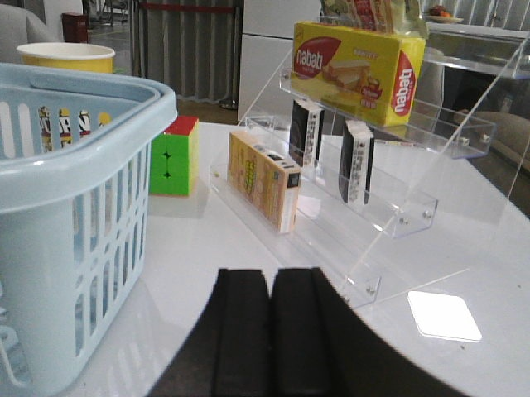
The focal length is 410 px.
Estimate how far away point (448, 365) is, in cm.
34.2
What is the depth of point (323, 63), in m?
0.516
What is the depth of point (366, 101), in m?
0.464
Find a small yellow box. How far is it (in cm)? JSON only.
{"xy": [361, 72], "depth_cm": 46.2}
